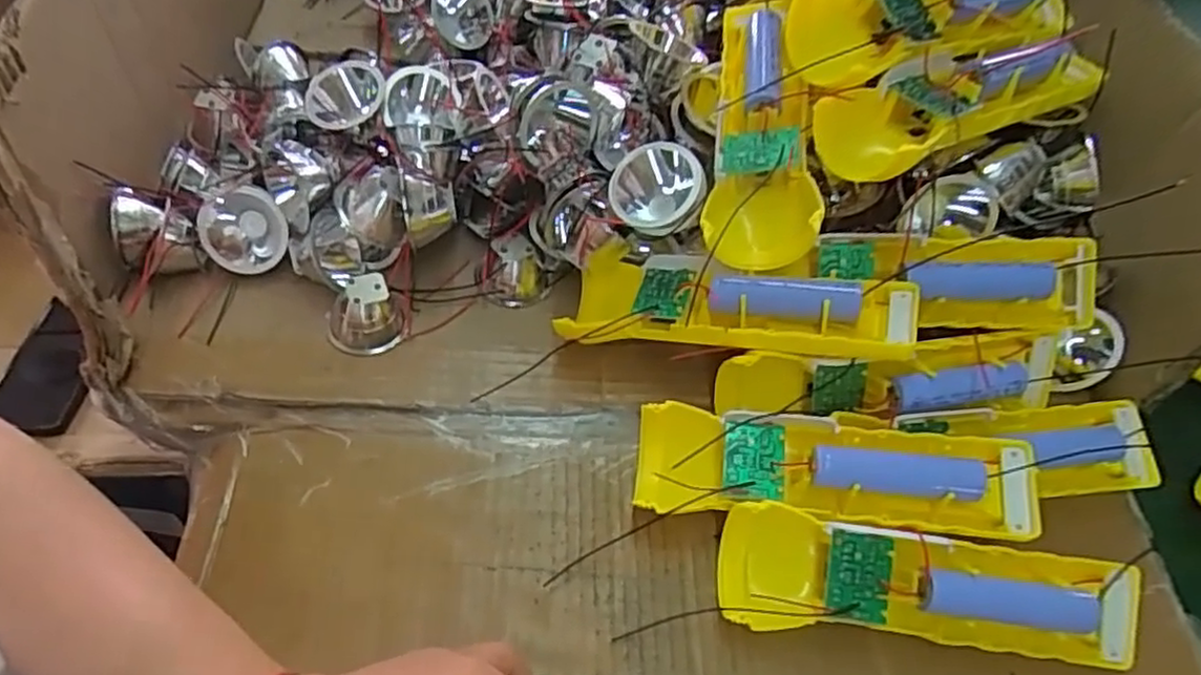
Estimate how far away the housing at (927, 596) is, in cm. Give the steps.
Endpoints: (717, 561), (1140, 609)
Actual span: about 17.1 cm
Span in the image = sqrt((1140 - 717)^2 + (609 - 561)^2) = 426 px
Focal length: about 720 px
Distance = focal length * actual span / span in the image = 720 * 17.1 / 426 = 28.9 cm
